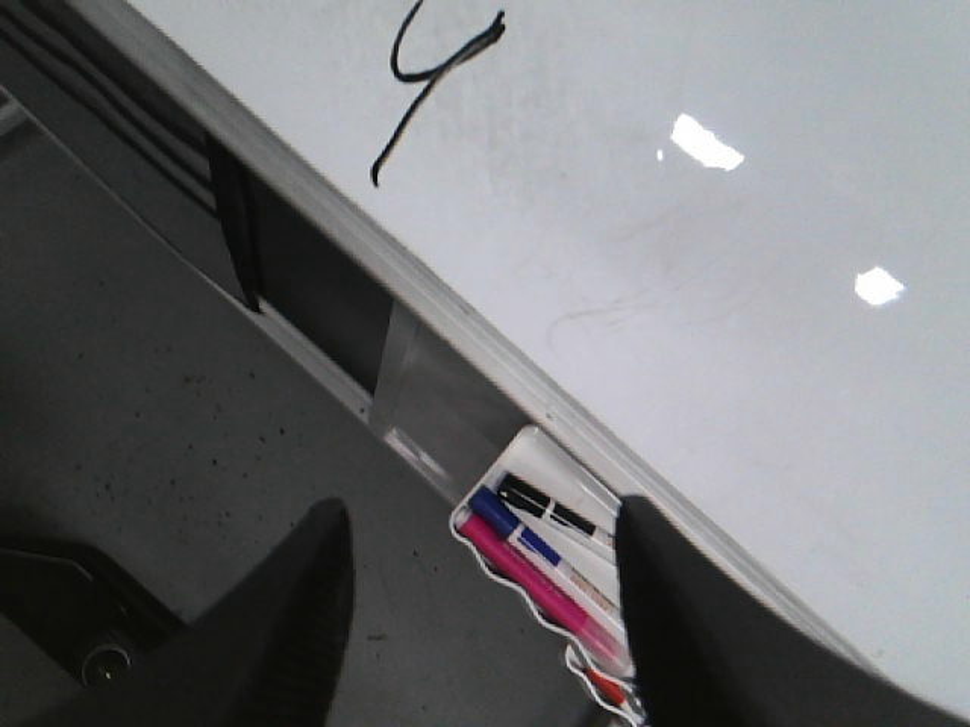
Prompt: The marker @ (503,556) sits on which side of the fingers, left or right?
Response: right

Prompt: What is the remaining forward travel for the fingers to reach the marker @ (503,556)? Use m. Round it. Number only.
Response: 0.27

